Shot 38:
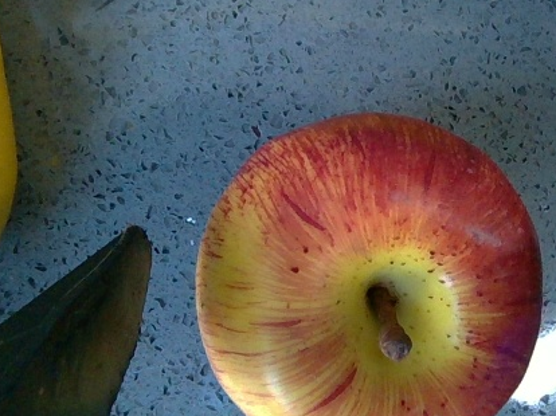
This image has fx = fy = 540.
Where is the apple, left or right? Right
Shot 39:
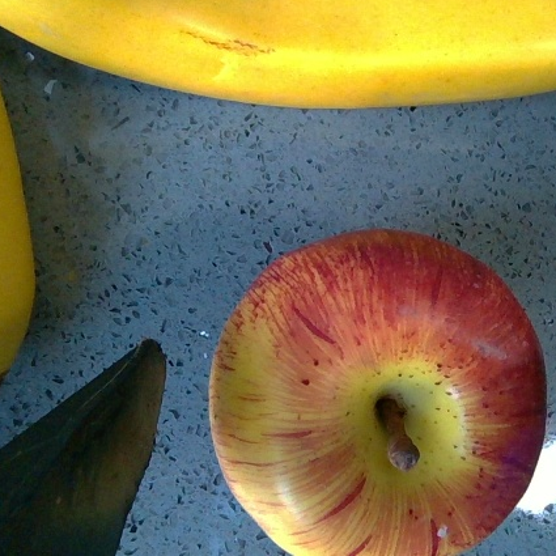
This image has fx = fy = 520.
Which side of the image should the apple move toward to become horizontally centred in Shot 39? Left
